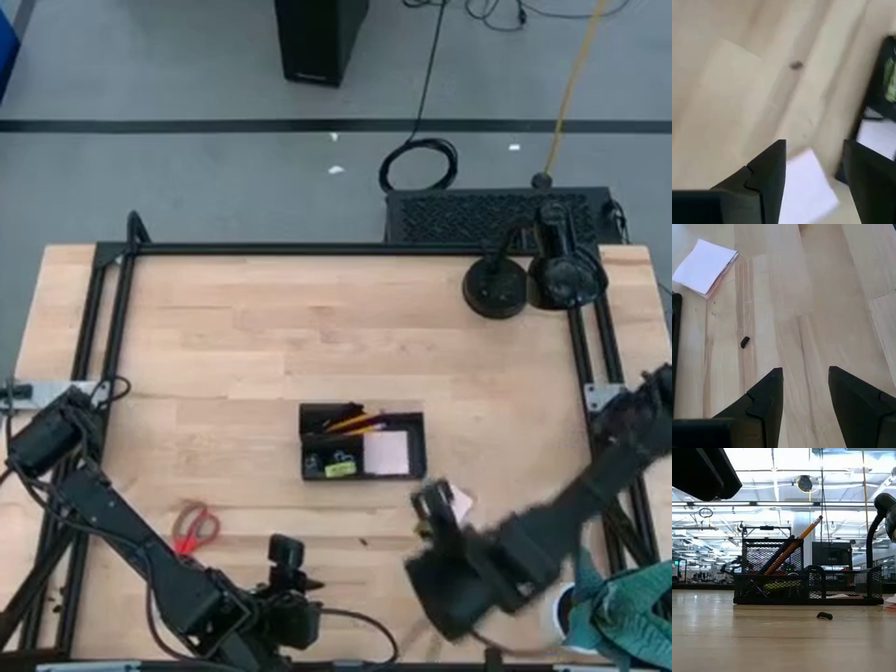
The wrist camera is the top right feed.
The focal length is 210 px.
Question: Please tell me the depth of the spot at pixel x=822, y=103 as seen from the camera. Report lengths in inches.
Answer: 9.9 inches from the camera.

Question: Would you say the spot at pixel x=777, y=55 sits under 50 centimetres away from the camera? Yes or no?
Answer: yes

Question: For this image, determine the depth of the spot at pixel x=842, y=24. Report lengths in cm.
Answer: The depth is 25.5 centimetres.

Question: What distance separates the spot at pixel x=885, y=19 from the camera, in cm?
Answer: It's roughly 28.2 centimetres from the lens.

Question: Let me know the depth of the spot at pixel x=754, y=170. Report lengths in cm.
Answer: That's 7.2 centimetres.

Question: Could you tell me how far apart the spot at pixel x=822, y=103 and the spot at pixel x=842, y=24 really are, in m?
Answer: I get 0.101 metres.

